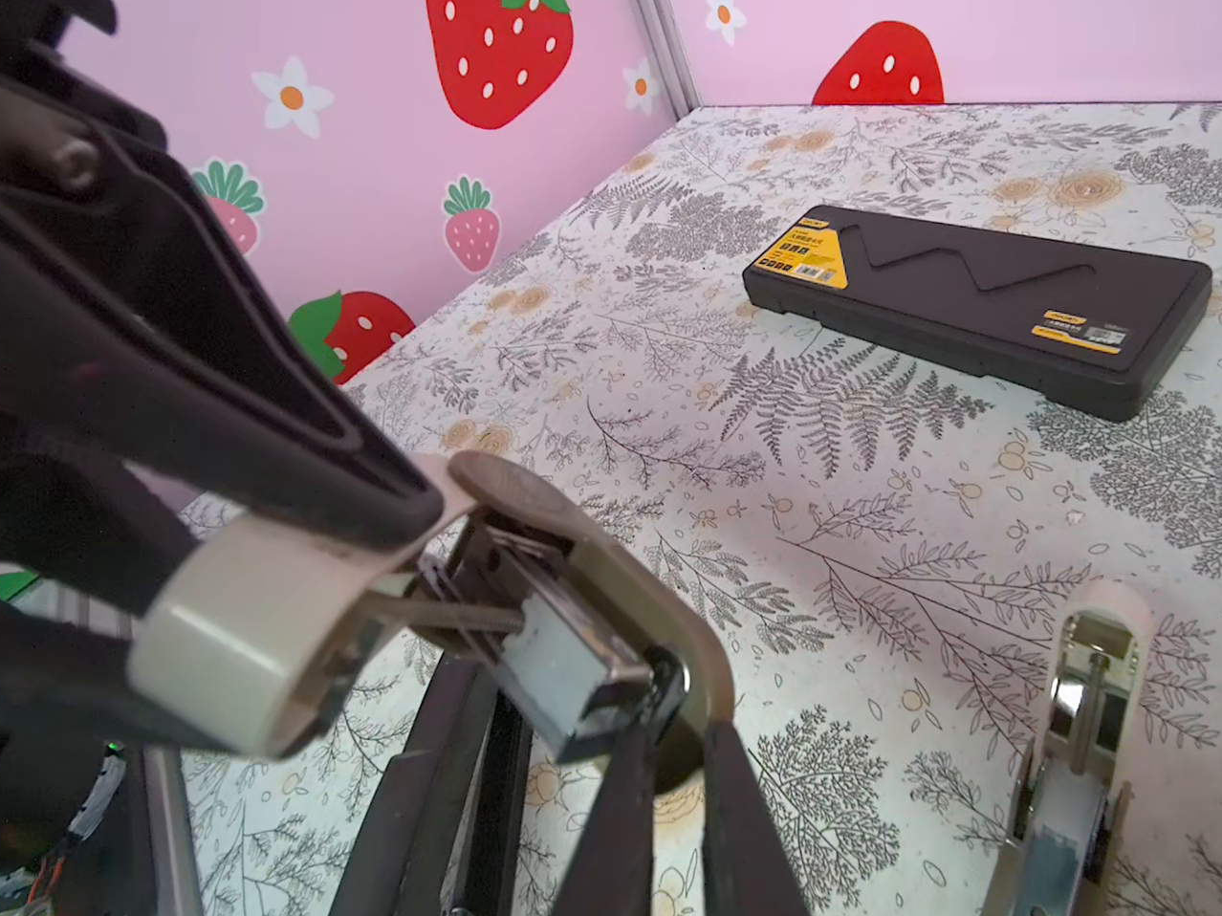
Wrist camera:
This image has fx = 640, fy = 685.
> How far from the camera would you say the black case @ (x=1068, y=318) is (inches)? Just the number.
12.4
